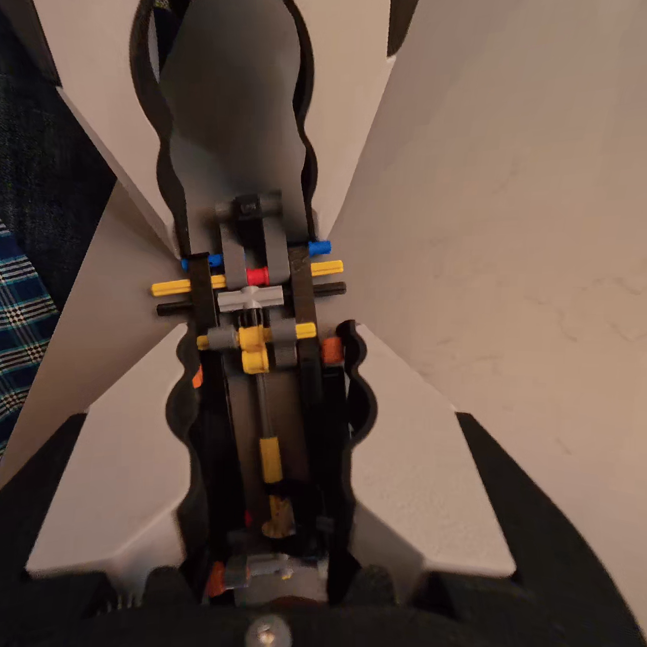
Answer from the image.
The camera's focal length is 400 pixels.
From where the picture was taken, the spot at x=595, y=482 is about 160 mm away.
Looking at the spot at x=284, y=514 and the spot at x=387, y=290, what sits nearer the lens is the spot at x=284, y=514.
The range from the camera to the spot at x=305, y=175 is 133 mm.
The distance from the camera to the spot at x=8, y=326 comes out to 169 mm.
